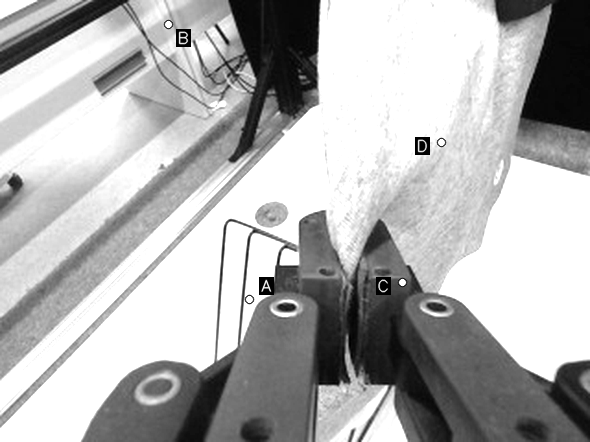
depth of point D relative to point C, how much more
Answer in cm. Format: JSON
{"estimate_cm": 3.5}
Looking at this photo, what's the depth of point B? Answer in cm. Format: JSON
{"estimate_cm": 145.8}
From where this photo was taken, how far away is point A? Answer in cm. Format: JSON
{"estimate_cm": 48.2}
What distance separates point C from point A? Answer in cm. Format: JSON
{"estimate_cm": 41.6}
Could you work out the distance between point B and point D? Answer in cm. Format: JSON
{"estimate_cm": 159.6}
